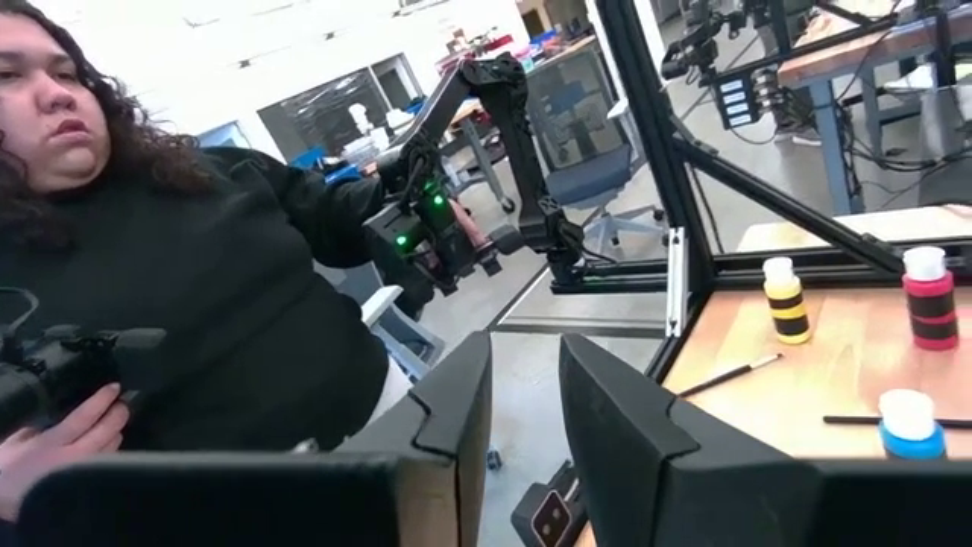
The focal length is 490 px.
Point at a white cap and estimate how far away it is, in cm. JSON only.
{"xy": [905, 404], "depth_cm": 33.1}
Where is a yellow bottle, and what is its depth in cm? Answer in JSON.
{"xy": [784, 287], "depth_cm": 52.9}
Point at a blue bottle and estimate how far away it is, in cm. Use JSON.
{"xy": [913, 435], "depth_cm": 32.8}
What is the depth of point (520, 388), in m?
2.152
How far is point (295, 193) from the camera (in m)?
0.673
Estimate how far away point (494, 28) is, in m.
5.309
